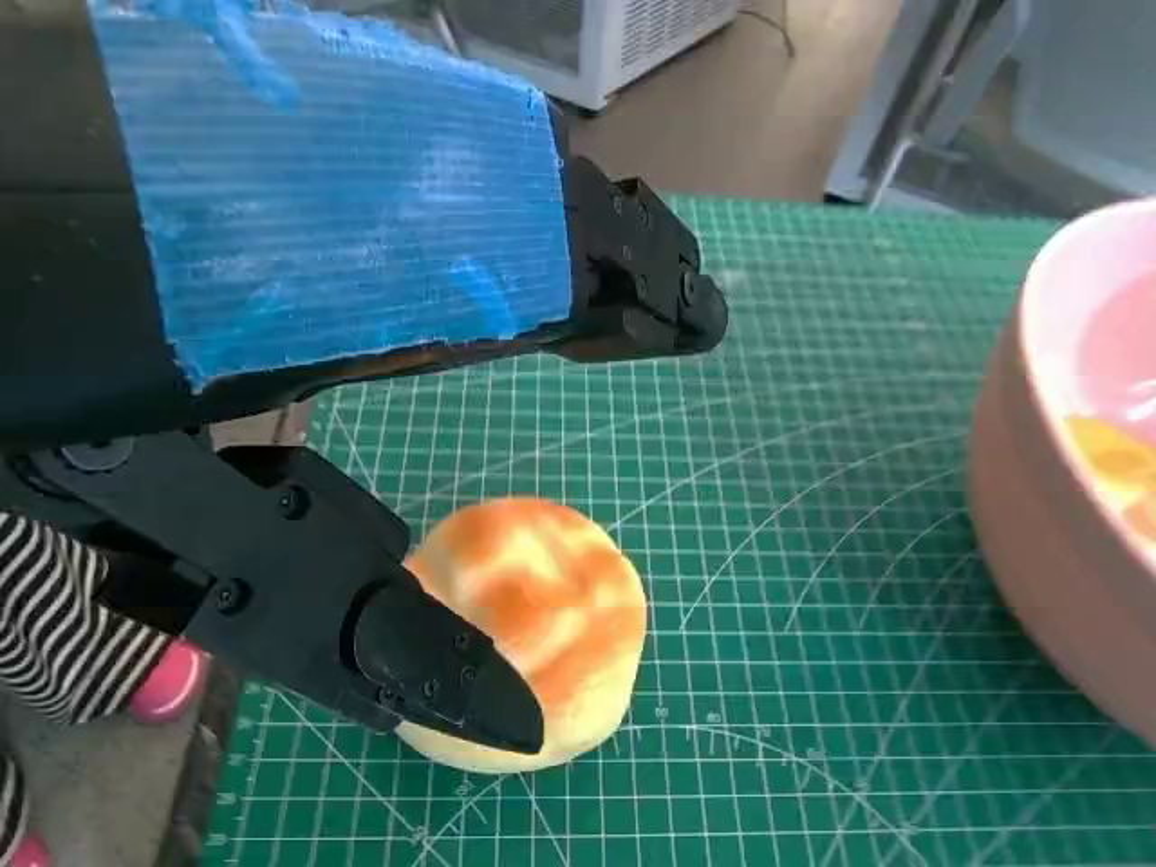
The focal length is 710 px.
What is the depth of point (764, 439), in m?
0.28
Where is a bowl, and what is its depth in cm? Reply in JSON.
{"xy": [1066, 490], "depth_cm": 16.9}
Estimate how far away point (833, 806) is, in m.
0.20
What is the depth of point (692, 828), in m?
0.20
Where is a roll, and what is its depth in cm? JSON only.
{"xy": [526, 624], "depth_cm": 16.6}
